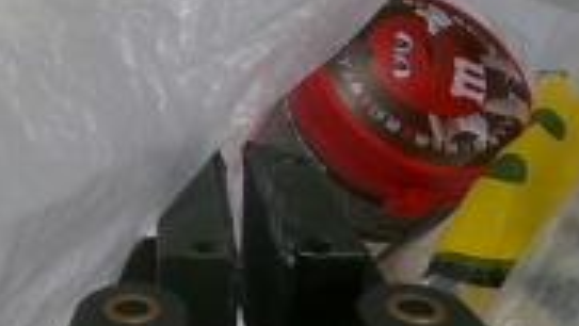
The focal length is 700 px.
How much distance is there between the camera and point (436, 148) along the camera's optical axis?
0.182 metres

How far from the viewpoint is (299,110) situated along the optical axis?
0.193 metres

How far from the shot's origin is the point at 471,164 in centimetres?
18.5

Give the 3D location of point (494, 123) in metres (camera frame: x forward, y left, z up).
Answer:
(0.193, -0.051, 0.010)

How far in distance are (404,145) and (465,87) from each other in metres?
0.028

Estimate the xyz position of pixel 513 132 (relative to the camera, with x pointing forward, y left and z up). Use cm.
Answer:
(19.5, -5.7, 0.8)

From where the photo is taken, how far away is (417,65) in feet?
0.636

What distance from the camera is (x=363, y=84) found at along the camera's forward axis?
0.185m

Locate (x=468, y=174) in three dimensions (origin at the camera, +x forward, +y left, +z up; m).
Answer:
(0.185, -0.043, -0.003)

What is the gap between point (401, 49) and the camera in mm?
195

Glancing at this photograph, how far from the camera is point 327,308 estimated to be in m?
0.084

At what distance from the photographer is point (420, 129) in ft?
0.601

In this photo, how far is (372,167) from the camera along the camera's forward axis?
18.2 centimetres
